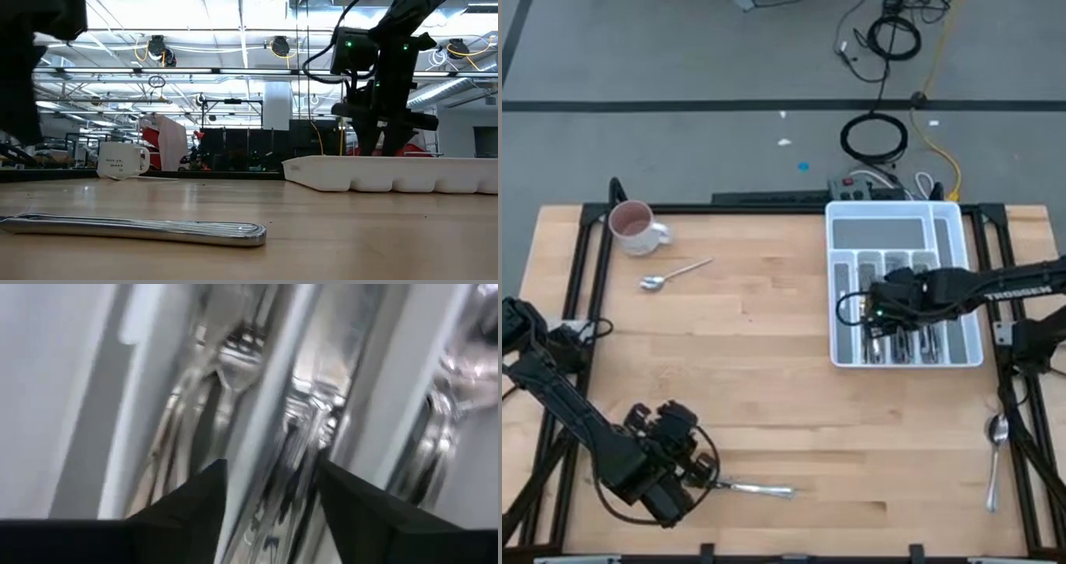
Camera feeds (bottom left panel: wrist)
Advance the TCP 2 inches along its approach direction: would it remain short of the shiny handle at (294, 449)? No
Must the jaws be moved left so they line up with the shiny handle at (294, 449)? No
